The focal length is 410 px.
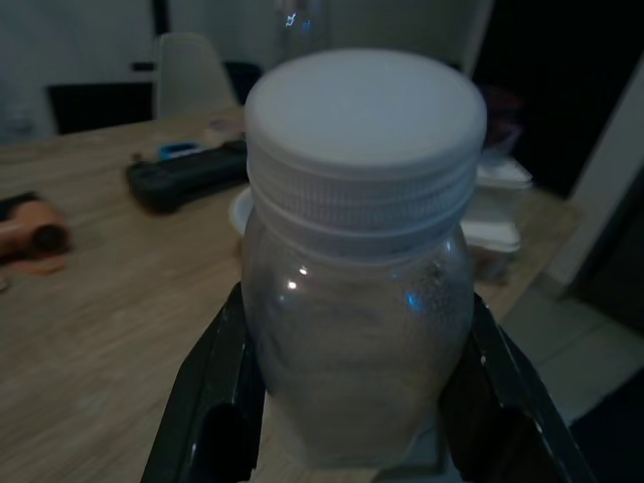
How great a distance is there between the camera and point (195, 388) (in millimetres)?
67

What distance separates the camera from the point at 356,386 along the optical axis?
0.244 ft

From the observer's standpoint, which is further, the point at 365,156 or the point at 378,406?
the point at 378,406

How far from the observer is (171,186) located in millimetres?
489

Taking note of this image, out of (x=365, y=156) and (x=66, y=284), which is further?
(x=66, y=284)

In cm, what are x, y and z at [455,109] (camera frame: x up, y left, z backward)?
(2.0, -2.0, -6.1)

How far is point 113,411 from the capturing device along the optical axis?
0.28 m

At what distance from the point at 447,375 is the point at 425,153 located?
1.66 inches

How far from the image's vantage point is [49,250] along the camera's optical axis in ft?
1.33

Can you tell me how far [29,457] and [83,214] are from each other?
0.968 ft

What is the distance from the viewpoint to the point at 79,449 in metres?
0.26

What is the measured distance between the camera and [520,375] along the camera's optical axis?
0.218 ft

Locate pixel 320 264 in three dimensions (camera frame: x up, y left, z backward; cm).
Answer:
(-0.4, 0.0, -6.3)

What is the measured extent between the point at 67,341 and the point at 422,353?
345 millimetres

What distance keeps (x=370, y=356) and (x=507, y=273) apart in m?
0.45

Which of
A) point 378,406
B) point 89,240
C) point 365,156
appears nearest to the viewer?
point 365,156

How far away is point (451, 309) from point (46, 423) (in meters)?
0.31

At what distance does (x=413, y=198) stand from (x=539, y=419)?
0.129 feet

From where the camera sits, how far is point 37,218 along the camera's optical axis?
395mm

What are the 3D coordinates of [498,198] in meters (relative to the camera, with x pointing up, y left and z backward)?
(0.045, -0.197, -0.459)

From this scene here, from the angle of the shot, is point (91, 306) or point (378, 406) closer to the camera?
point (378, 406)

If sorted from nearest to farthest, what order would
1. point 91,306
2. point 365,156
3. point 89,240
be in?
point 365,156, point 91,306, point 89,240

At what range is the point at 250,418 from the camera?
0.07 metres
